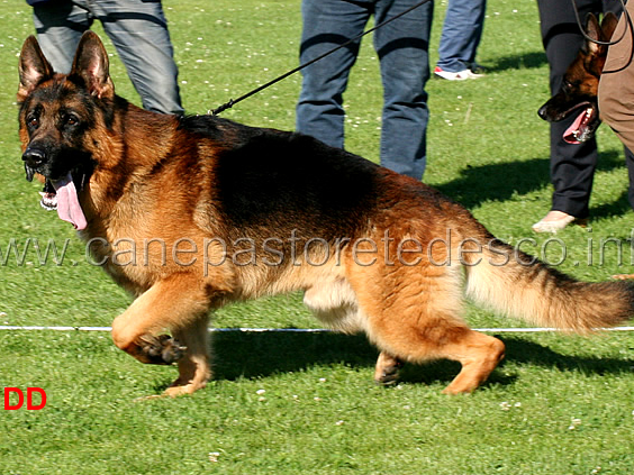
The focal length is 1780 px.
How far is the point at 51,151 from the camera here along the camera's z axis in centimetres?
794

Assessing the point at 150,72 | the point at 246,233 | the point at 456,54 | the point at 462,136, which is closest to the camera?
the point at 246,233

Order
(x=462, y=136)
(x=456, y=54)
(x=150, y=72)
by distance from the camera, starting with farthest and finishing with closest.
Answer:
1. (x=456, y=54)
2. (x=462, y=136)
3. (x=150, y=72)

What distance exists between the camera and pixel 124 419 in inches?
318

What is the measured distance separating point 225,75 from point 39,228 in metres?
9.52

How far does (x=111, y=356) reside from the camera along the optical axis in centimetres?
944

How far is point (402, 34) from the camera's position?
12415 mm

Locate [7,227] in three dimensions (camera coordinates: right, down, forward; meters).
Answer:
(-2.30, -0.08, 13.20)

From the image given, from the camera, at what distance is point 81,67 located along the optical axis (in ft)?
27.6

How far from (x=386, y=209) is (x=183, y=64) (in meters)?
15.3

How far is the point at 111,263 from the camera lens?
8.56 meters

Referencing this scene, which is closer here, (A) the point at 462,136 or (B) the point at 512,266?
(B) the point at 512,266

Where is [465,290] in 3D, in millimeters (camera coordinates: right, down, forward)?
(740, 262, 8822)

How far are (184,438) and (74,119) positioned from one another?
1580mm

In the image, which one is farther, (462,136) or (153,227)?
(462,136)

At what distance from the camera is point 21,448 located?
7.51 meters

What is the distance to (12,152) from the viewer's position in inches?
663

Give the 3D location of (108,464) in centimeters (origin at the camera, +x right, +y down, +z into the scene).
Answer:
(-85, 93, 728)

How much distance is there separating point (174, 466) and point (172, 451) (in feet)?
0.78

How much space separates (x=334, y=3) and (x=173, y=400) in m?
4.46

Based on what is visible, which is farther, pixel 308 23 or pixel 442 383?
pixel 308 23

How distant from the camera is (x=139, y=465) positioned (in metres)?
7.29

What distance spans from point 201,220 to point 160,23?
3.69 metres
